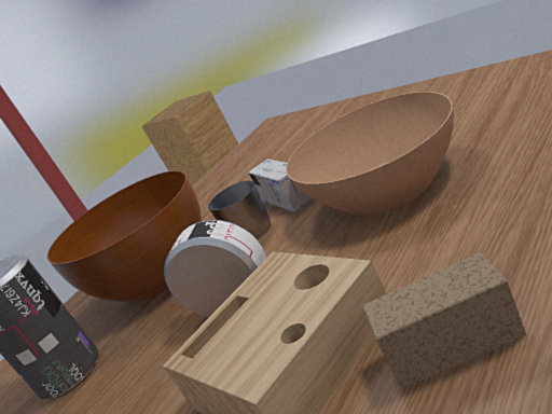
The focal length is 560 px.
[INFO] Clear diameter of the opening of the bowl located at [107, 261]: 16 centimetres
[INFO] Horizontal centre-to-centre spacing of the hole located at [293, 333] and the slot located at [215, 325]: 7 centimetres
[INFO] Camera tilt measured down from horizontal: 23°
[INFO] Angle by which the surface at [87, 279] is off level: 82°
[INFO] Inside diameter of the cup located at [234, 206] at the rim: 5 centimetres
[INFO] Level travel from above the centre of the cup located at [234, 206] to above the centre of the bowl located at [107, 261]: 12 centimetres
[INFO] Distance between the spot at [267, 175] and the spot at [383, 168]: 18 centimetres
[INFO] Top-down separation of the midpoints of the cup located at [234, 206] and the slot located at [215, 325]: 22 centimetres
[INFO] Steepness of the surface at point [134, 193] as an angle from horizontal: 88°
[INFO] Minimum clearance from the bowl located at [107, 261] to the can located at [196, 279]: 4 centimetres
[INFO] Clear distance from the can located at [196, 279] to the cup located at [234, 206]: 9 centimetres
